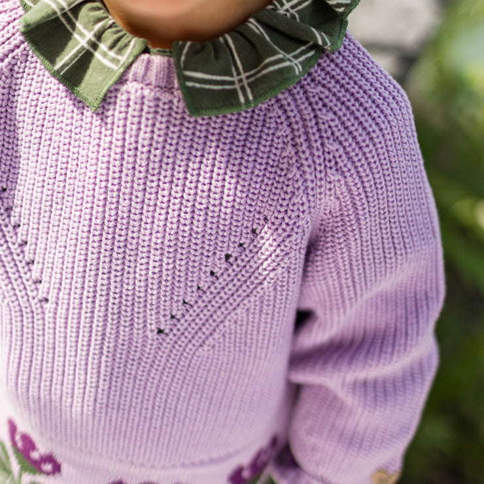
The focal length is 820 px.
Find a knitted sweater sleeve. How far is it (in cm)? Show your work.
Pixel: (366, 299)
Edges: (346, 483), (386, 77)
Apparent size = √((386 - 346)² + (483 - 77)²) = 408 px
Real size ≈ 28.0 cm
Distance = focal length × real size / apparent size = 820 × 28.0 / 408 = 56.3 cm
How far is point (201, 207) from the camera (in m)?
0.48
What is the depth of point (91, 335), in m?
0.52
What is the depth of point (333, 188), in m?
0.48
